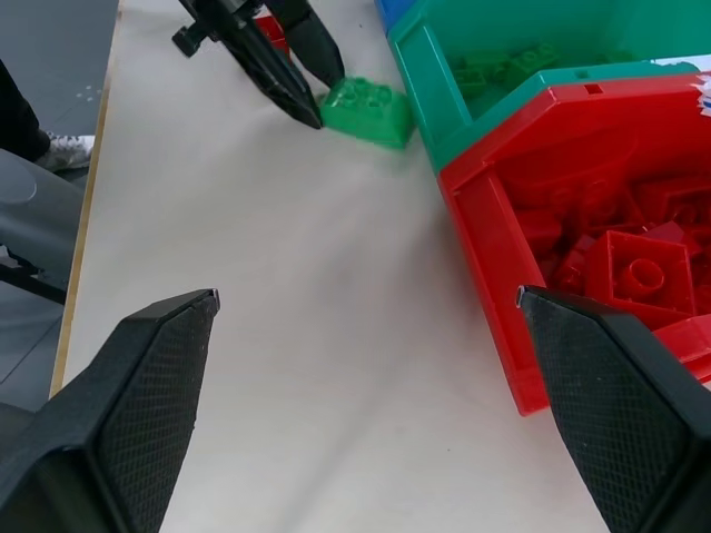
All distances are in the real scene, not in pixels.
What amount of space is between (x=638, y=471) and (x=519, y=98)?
17.6 centimetres

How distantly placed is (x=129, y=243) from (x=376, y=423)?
16.4 centimetres

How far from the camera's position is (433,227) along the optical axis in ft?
0.81

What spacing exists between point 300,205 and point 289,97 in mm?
66

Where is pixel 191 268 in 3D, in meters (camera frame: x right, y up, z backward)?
(-0.087, -0.001, -0.234)

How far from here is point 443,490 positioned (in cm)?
18.2

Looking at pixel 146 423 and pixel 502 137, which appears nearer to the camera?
pixel 146 423

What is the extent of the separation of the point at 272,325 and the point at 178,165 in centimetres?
12.4

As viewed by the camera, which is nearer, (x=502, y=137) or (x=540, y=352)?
(x=540, y=352)

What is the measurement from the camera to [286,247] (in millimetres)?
240

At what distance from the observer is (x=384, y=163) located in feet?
0.89

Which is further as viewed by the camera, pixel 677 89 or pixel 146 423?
pixel 677 89

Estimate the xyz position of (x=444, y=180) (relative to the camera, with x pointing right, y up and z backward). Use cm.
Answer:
(4.5, 4.3, -22.3)

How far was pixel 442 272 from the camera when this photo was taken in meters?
0.23

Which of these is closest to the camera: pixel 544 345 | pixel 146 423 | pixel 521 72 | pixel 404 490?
pixel 146 423

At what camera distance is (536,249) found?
0.21m

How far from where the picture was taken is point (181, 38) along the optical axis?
244mm

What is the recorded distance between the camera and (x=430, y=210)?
0.26m

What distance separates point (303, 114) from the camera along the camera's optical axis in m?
0.27

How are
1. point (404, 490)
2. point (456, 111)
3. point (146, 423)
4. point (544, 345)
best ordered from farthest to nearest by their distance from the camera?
point (456, 111) > point (404, 490) > point (544, 345) > point (146, 423)

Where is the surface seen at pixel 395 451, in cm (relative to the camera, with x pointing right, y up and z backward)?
(1.7, -8.0, -19.0)

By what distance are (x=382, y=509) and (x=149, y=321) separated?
0.14 m

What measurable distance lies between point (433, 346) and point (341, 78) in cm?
18.1
